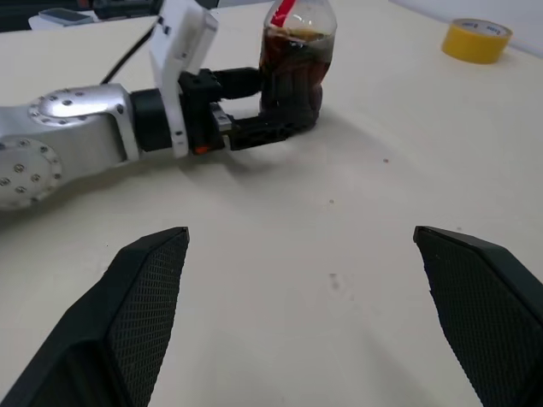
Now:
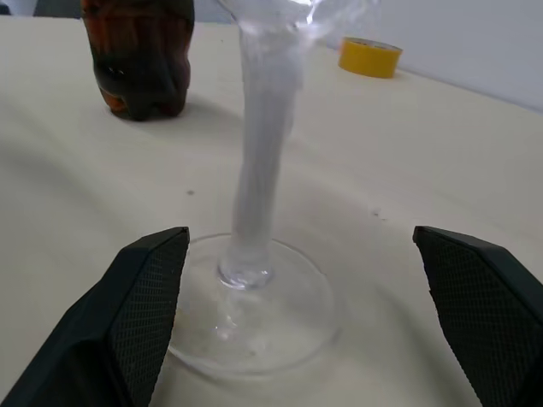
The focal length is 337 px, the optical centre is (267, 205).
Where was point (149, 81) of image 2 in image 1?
[294, 110]
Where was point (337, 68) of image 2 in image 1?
[440, 54]
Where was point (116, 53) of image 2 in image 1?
[276, 94]
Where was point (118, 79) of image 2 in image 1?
[274, 110]
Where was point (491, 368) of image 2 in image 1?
on the gripper
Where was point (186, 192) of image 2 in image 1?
[329, 204]
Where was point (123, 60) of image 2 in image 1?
[279, 98]
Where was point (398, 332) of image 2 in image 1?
hidden
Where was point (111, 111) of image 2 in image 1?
hidden
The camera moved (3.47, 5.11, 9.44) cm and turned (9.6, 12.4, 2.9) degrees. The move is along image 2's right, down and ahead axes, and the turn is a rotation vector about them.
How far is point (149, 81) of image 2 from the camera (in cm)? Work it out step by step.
In image 1: (294, 110)
Lens distortion: small
Without the rotation = (294, 110) rotated by (-9.6, -12.4, -2.9) degrees = (218, 169)
Parallax in y = 169 − 81 = 88 px
Pixels from centre = 169 − 205 = -36 px
Depth = (focal length × move down − pixels from centre × move ahead) ÷ parallax = (337 × 5.11 − (-36) × 9.44) ÷ 88 = (1722.07 − (-339.84)) ÷ 88 = 2061.91 ÷ 88 = 23.4 cm
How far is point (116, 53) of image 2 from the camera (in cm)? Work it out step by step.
In image 1: (276, 94)
Lens distortion: small
Without the rotation = (276, 94) rotated by (-9.6, -12.4, -2.9) degrees = (199, 154)
Parallax in y = 154 − 53 = 101 px
Pixels from centre = 154 − 205 = -51 px
Depth = (focal length × move down − pixels from centre × move ahead) ÷ parallax = (337 × 5.11 − (-51) × 9.44) ÷ 101 = (1722.07 − (-481.44)) ÷ 101 = 2203.51 ÷ 101 = 21.8 cm
